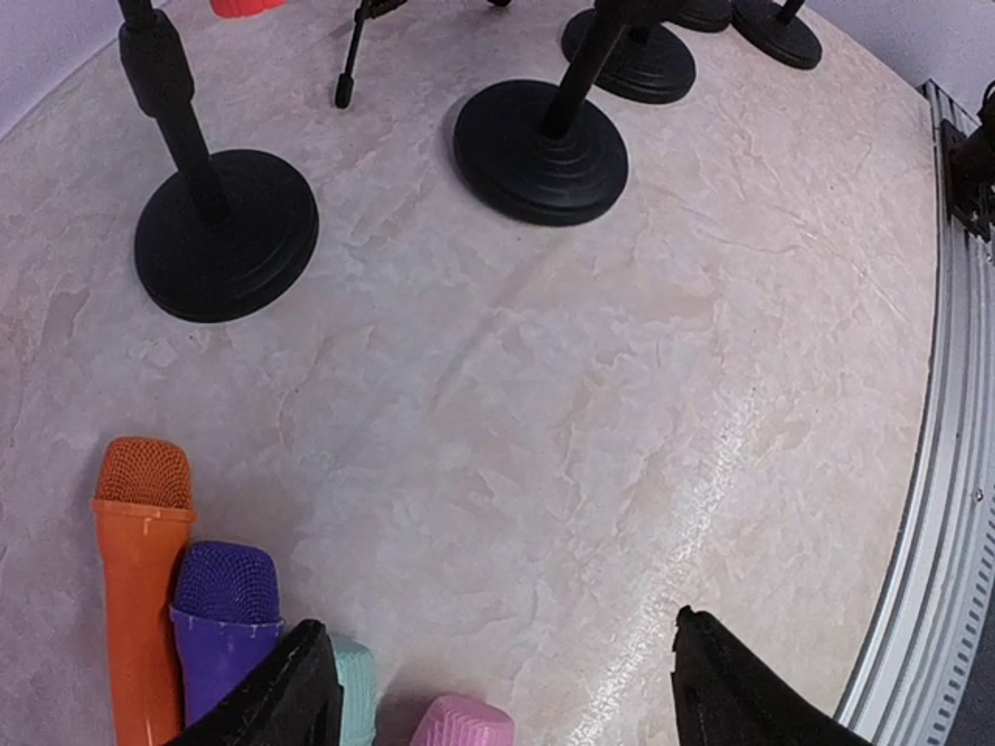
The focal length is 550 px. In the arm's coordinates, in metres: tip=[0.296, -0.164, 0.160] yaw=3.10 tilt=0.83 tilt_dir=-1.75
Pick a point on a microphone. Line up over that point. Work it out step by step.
Microphone: at (226, 602)
Going straight down, the gripper lands at: (455, 603)
Gap right in the picture ≈ -0.092 m
Gap up in the picture ≈ -0.002 m
Picture right, in the arm's axes = (cos(yaw), sin(yaw)) = (cos(3.10), sin(3.10)) = (-0.999, 0.042)
Picture up, in the arm's axes = (-sin(yaw), cos(yaw)) = (-0.042, -0.999)
Move = gap right × picture right + gap up × picture up = -0.092 × (-0.999, 0.042) + (-0.002) × (-0.042, -0.999) = (0.092, -0.002) m
Target = tip + move = (0.296, -0.164) + (0.092, -0.002) = (0.388, -0.166) m
Length of the move = √(0.092² + (-0.002)²) = 0.092 m
Lined up to begin with (within 0.02 m)? 0.092 ≥ 0.02, so no
